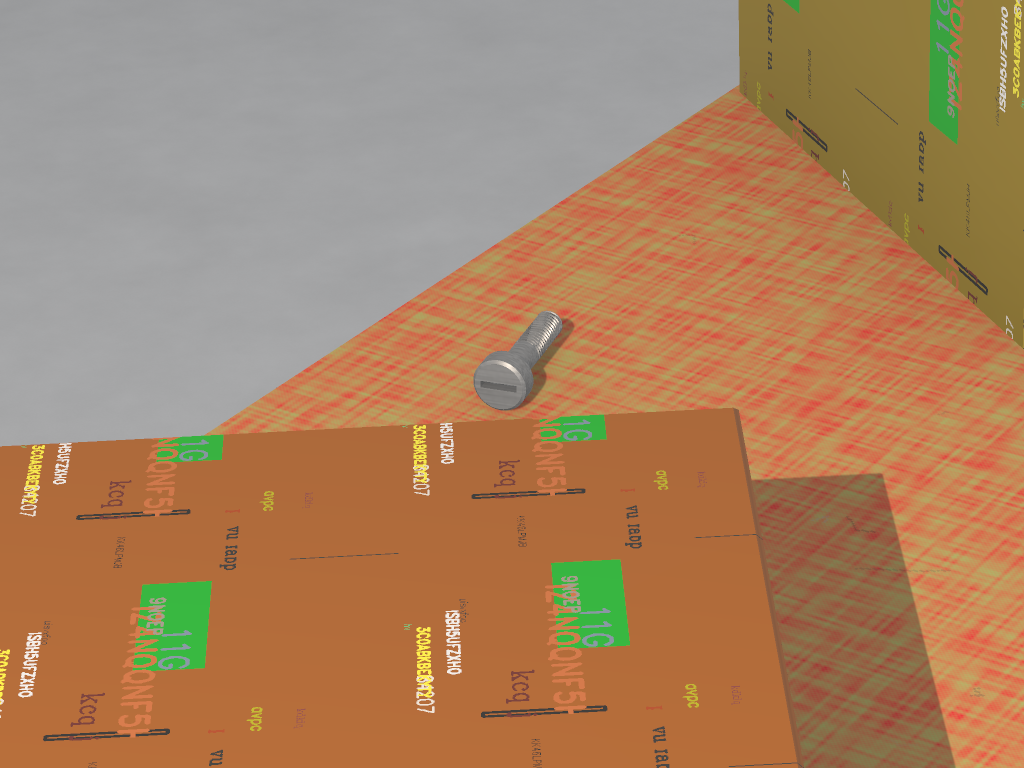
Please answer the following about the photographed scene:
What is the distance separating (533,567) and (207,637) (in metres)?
0.04

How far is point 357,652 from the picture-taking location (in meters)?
0.43

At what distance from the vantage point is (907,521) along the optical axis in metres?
0.56

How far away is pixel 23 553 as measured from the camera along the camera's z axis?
0.45m

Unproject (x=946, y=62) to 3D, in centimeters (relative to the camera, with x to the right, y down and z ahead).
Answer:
(7.5, -5.5, 61.8)

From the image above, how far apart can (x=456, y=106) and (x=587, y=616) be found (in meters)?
1.80

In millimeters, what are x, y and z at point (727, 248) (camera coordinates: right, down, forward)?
(39, -25, 653)

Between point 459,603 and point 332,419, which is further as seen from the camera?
point 332,419

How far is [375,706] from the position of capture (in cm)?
41.6

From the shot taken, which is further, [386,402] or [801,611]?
[386,402]

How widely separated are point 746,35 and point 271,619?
296 millimetres

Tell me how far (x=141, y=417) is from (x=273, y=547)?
144.2cm

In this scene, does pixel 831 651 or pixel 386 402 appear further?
pixel 386 402

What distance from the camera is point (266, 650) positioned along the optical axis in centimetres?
42.8

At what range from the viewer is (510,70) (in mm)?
2267

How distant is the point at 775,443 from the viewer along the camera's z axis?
58.9 cm

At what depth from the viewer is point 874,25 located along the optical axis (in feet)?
2.11
